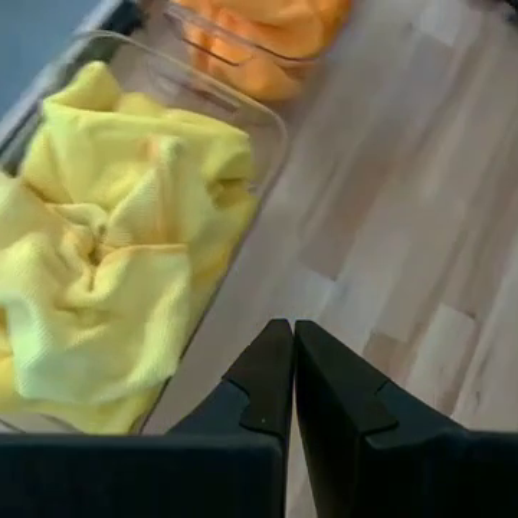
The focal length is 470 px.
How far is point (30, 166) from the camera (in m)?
0.31
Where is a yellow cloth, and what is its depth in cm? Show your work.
Pixel: (95, 239)
Edges: (8, 413), (158, 105)
Apparent span = sqrt((158 - 8)**2 + (413 - 105)**2) = 343 px
Real span ~ 22.4 cm
Distance = focal length * real span / apparent span = 470 * 22.4 / 343 = 30.7 cm
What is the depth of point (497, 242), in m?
0.43
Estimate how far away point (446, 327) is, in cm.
39.9
